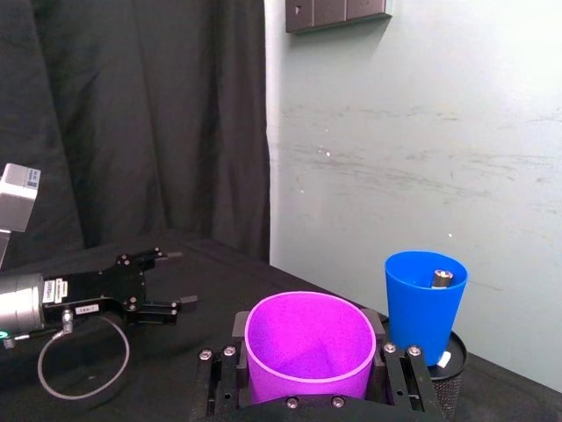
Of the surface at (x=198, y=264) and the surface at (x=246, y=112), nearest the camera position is the surface at (x=198, y=264).
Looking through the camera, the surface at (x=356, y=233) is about 88.4 centimetres away.
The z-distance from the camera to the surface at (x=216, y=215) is 97.9 centimetres.
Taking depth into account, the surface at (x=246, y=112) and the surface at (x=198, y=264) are 44.5 centimetres apart.
